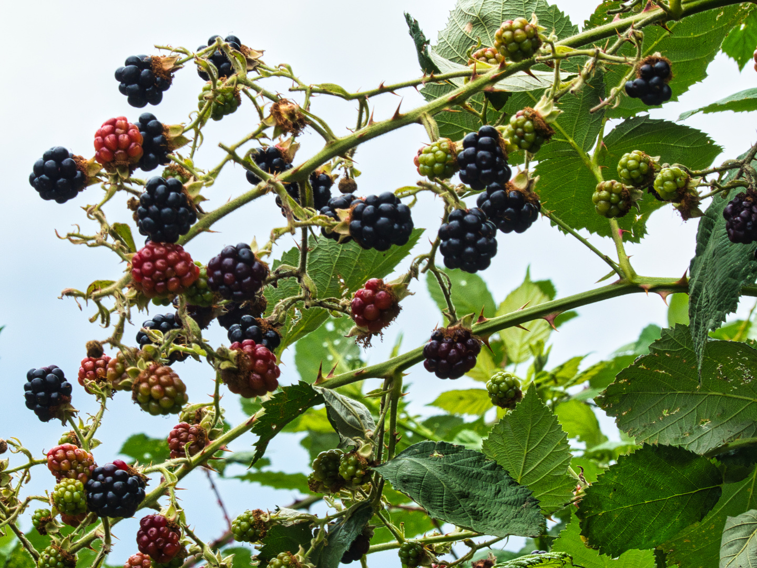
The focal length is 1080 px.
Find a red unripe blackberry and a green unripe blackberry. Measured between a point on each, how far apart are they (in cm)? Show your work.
Red unripe blackberry: pixel (163, 270), depth ≈ 29.9 cm
Green unripe blackberry: pixel (517, 39), depth ≈ 30.0 cm
Gap in the image plane ≈ 11.7 cm
Depth gap = 30.0 − 29.9 = 0.1 cm
Straight-line distance = √(gap in the image plane² + depth gap²) = √(11.7² + 0.1²) = 11.7 cm
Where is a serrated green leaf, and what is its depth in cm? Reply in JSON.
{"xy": [464, 490], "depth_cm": 31.7}
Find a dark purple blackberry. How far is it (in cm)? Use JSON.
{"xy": [164, 211], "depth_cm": 30.4}
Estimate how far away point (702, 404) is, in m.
0.363
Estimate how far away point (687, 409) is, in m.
0.364
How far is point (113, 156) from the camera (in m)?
0.323
